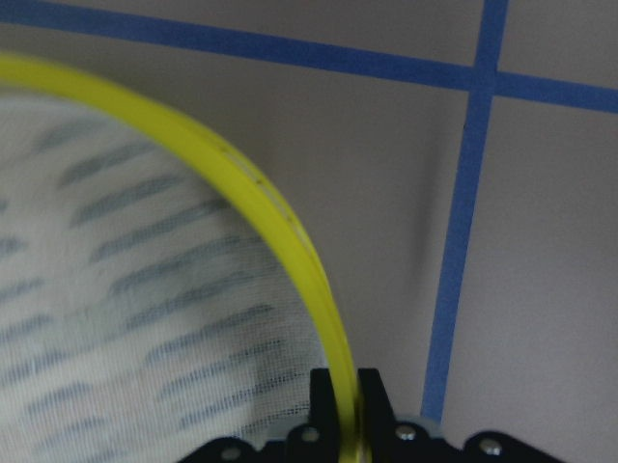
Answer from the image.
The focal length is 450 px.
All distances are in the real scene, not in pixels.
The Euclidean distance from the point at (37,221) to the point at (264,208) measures 0.090 m.
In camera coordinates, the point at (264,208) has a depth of 0.119 m.
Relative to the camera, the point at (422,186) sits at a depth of 0.185 m.
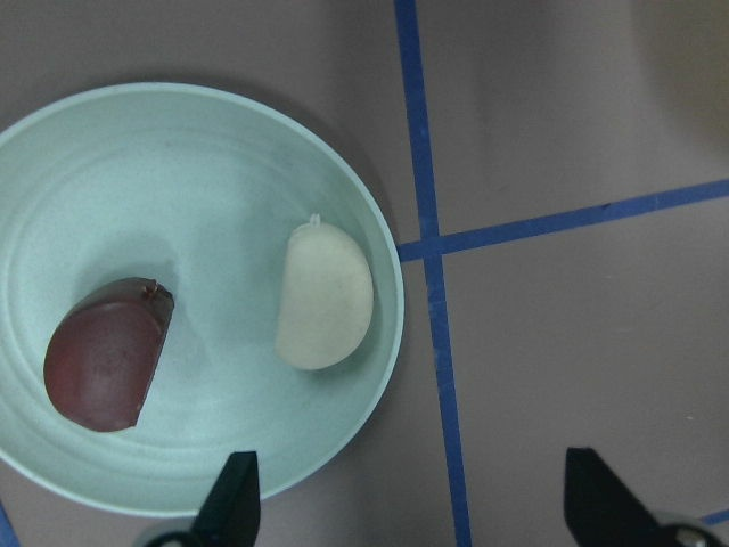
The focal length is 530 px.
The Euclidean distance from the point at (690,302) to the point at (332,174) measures 0.230 m.
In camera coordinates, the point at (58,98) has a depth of 0.220 m.
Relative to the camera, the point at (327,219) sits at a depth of 0.249 m.
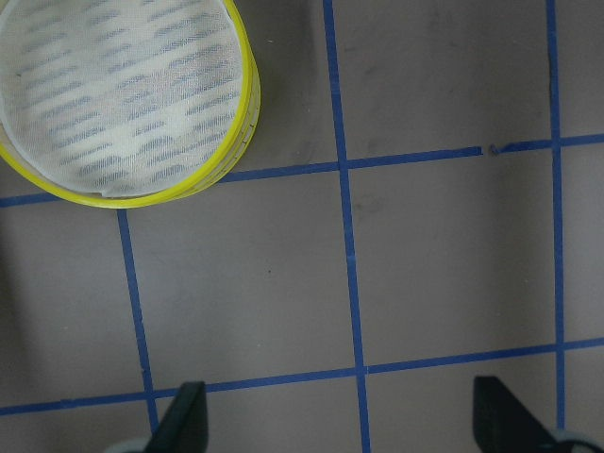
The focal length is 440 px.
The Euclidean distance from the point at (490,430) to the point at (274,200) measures 0.366 m.
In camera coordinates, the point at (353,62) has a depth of 0.459 m.
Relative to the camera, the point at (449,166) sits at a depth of 0.478 m.
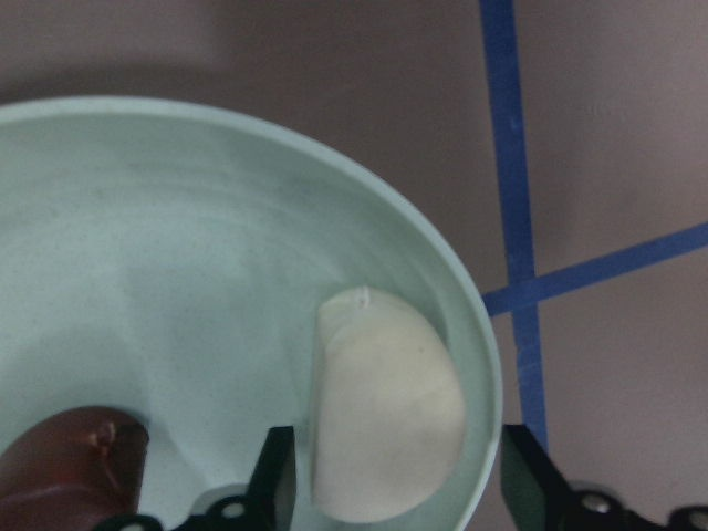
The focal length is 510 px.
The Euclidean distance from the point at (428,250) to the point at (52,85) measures 0.100 m.
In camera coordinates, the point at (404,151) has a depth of 0.147 m.
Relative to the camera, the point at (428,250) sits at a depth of 0.134 m.
